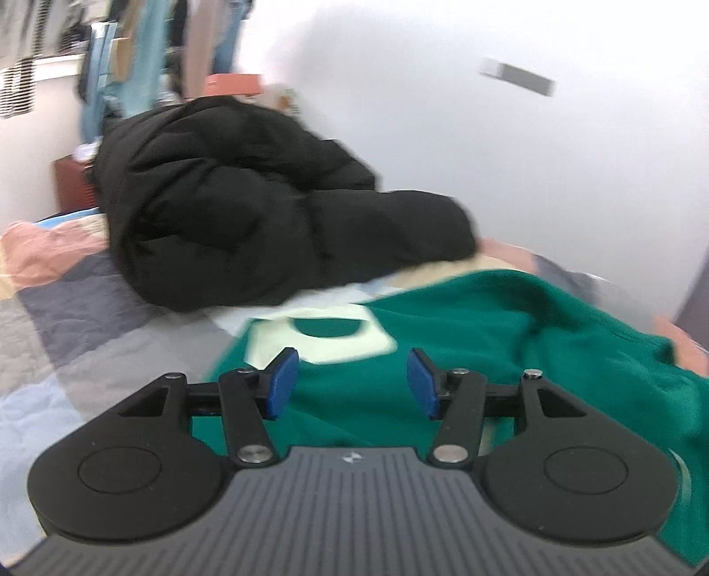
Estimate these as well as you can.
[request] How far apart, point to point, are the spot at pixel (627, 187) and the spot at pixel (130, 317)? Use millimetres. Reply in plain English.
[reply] The actual distance between the spot at pixel (627, 187) and the spot at pixel (130, 317) is close to 1945 mm.
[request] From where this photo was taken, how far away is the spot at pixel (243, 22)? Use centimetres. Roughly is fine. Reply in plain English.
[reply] From the lens, the spot at pixel (243, 22) is about 173 cm away.
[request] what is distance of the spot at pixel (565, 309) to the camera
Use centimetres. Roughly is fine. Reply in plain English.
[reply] The spot at pixel (565, 309) appears at a camera distance of 41 cm.
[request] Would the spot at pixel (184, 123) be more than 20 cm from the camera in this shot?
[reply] yes
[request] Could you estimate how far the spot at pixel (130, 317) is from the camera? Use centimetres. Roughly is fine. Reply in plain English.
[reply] Looking through the camera, the spot at pixel (130, 317) is about 31 cm away.
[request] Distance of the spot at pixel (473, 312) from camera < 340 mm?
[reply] no
